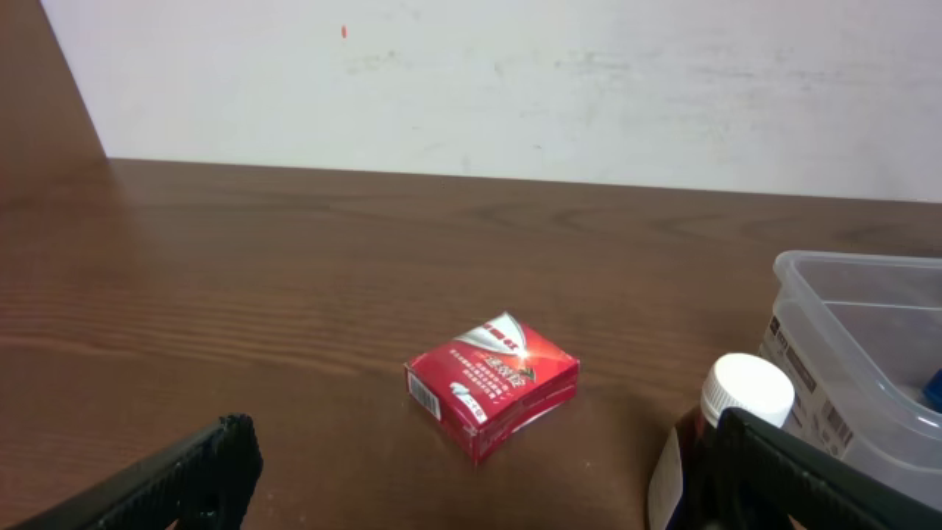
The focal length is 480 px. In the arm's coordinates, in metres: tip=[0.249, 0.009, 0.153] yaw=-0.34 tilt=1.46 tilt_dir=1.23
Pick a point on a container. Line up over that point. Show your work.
Container: at (877, 317)
Spot straight below the gripper: below the picture
Error right in the picture: about 0.266 m
Error up in the picture: about 0.181 m
Picture right, in the arm's axes = (cos(yaw), sin(yaw)) = (cos(-0.34), sin(-0.34)) = (0.943, -0.333)
Picture up, in the arm's axes = (-sin(yaw), cos(yaw)) = (0.333, 0.943)
Move = error right * picture right + error up * picture up = 0.266 * (0.943, -0.333) + 0.181 * (0.333, 0.943) = (0.311, 0.082) m
Goal = tip + move = (0.249, 0.009) + (0.311, 0.082) = (0.560, 0.091) m
Length of the move = sqrt(0.311^2 + 0.082^2) = 0.322 m
Lined up before the move (within 0.02 m)? 0.322 >= 0.02, so no
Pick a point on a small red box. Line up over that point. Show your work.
Small red box: at (489, 382)
Spot straight below the gripper: below the picture
Error right in the picture: about 0.013 m
Error up in the picture: about 0.136 m
Picture right, in the arm's axes = (cos(yaw), sin(yaw)) = (cos(-0.34), sin(-0.34)) = (0.943, -0.333)
Picture up, in the arm's axes = (-sin(yaw), cos(yaw)) = (0.333, 0.943)
Move = error right * picture right + error up * picture up = 0.013 * (0.943, -0.333) + 0.136 * (0.333, 0.943) = (0.058, 0.124) m
Goal = tip + move = (0.249, 0.009) + (0.058, 0.124) = (0.307, 0.133) m
Length of the move = sqrt(0.058^2 + 0.124^2) = 0.137 m
Lined up before the move (within 0.02 m)? 0.137 >= 0.02, so no
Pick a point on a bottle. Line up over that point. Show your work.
Bottle: at (746, 383)
Spot straight below the gripper: below the picture
Error right in the picture: about 0.108 m
Error up in the picture: about 0.069 m
Picture right, in the arm's axes = (cos(yaw), sin(yaw)) = (cos(-0.34), sin(-0.34)) = (0.943, -0.333)
Picture up, in the arm's axes = (-sin(yaw), cos(yaw)) = (0.333, 0.943)
Move = error right * picture right + error up * picture up = 0.108 * (0.943, -0.333) + 0.069 * (0.333, 0.943) = (0.125, 0.029) m
Goal = tip + move = (0.249, 0.009) + (0.125, 0.029) = (0.374, 0.038) m
Length of the move = sqrt(0.125^2 + 0.029^2) = 0.128 m
Lined up before the move (within 0.02 m)? 0.128 >= 0.02, so no
